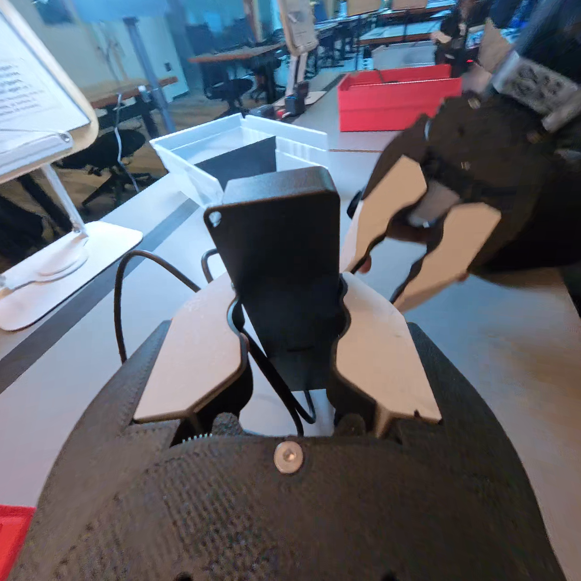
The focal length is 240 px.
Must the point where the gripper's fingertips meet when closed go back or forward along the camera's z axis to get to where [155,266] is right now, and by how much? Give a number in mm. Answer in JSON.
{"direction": "forward", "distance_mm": 239}

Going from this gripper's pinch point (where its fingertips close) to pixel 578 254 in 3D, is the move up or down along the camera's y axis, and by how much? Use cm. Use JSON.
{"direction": "up", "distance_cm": 3.5}

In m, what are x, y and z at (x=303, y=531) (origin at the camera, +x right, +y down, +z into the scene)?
(0.002, 0.040, 0.041)

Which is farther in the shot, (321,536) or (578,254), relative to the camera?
(578,254)

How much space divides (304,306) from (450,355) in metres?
0.21

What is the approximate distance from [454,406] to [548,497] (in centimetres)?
20.4

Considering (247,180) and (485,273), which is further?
(485,273)

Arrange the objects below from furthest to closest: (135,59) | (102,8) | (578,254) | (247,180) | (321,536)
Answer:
1. (135,59)
2. (102,8)
3. (578,254)
4. (247,180)
5. (321,536)

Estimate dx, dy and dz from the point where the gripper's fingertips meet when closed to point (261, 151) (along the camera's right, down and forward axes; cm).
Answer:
(-5.9, -27.3, 35.0)

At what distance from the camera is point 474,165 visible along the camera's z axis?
0.15 meters

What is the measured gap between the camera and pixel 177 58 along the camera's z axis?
479.2 centimetres

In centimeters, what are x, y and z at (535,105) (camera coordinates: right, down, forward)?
(14.2, -10.8, 14.2)

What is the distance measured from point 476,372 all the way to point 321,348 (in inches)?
7.35

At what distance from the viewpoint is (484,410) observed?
0.206 ft

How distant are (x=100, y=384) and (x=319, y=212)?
0.995ft

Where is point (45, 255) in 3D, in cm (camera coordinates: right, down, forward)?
(-42.1, -6.1, 41.9)

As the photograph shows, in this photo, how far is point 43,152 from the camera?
0.31m

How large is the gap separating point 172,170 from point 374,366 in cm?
55.5

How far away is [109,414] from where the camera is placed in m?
0.06

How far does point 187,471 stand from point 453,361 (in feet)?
0.86

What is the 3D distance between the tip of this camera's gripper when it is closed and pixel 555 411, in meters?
0.25

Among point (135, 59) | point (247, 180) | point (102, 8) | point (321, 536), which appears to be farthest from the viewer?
point (135, 59)

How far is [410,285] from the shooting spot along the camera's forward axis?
0.15 m

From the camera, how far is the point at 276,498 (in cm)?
4.4

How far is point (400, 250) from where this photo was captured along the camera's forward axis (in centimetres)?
34.9

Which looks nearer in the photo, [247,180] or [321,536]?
[321,536]

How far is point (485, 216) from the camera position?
0.15 meters
